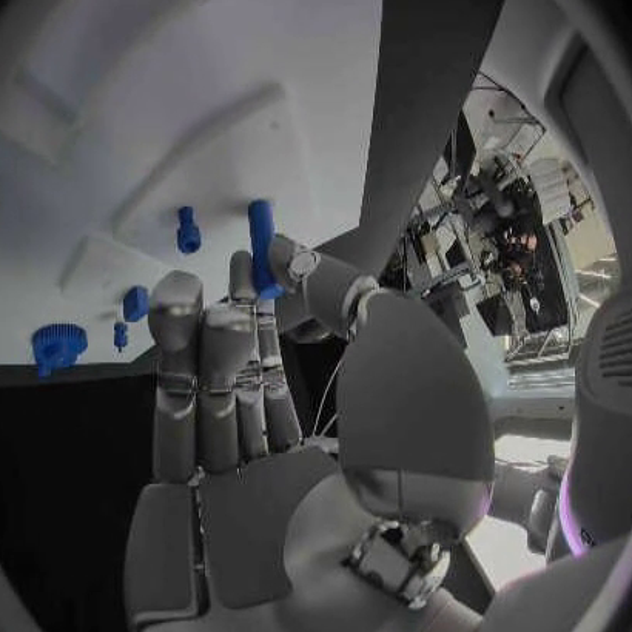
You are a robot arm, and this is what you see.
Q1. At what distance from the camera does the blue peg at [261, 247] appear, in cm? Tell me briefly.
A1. The estimated depth of the blue peg at [261, 247] from the camera is 11.4 centimeters.

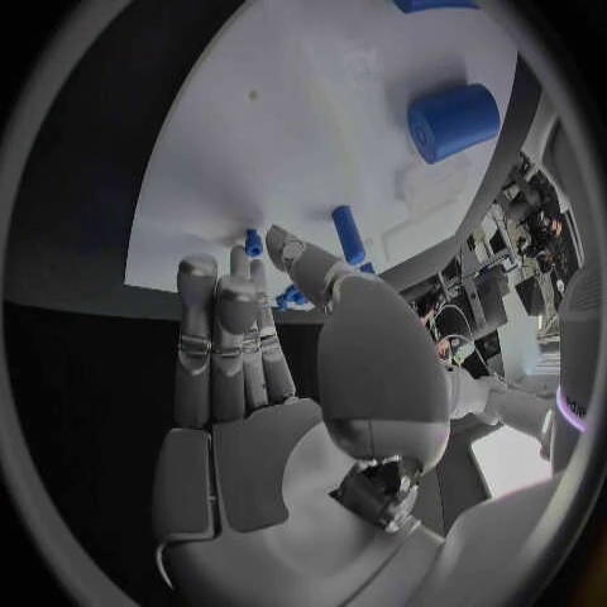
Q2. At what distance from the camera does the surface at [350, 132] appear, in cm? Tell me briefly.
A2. The estimated depth of the surface at [350, 132] from the camera is 8.2 centimeters.

